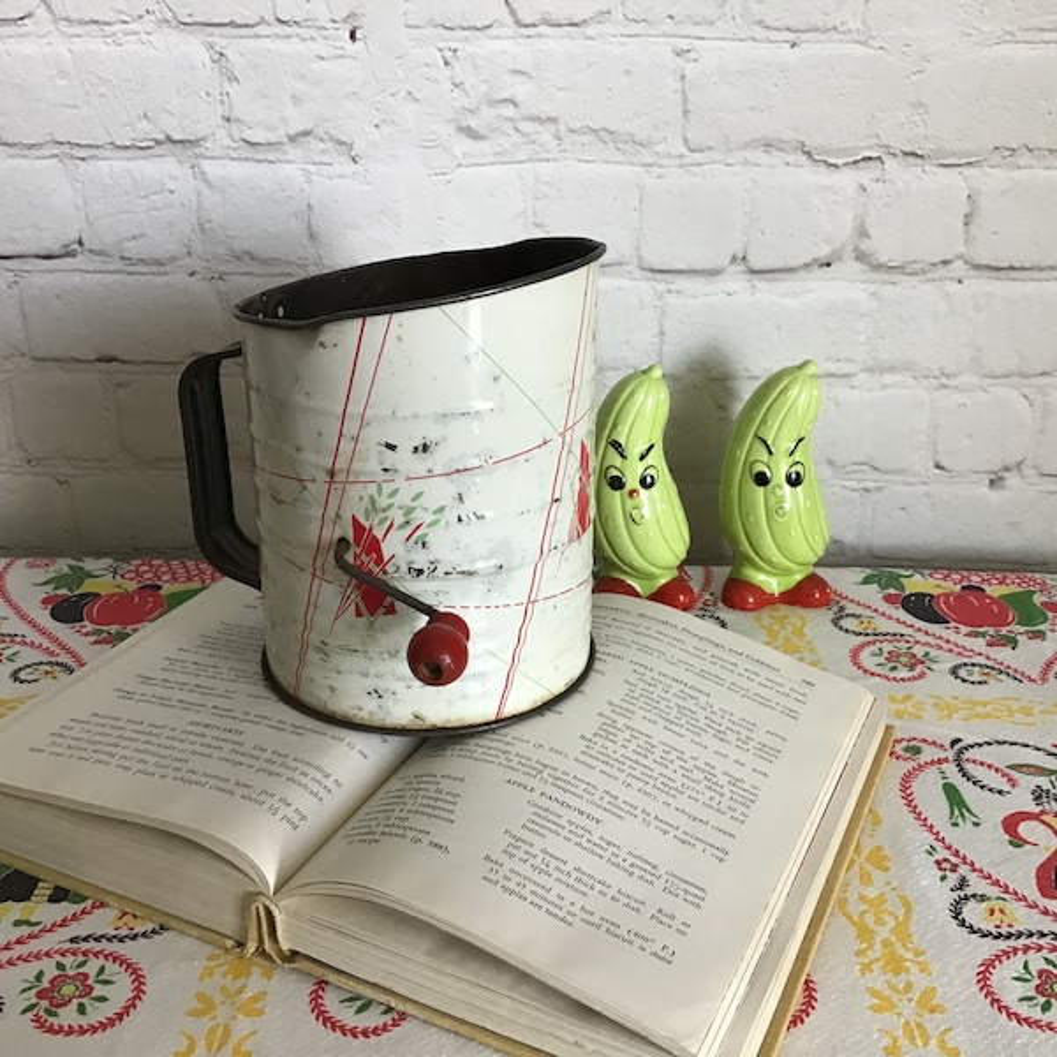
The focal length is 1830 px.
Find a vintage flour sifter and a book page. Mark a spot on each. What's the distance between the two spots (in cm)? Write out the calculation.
Vintage flour sifter: at (413, 481), depth ~ 61.7 cm
Book page: at (617, 820), depth ~ 59.6 cm
Gap across the image ~ 13.0 cm
Depth gap = 61.7 - 59.6 = 2.1 cm
Distance = sqrt(gap across the image**2 + depth gap**2) = sqrt(13.0**2 + 2.1**2) = 13.2 cm
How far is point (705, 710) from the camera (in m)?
0.661
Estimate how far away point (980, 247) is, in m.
0.813
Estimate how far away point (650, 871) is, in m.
0.577
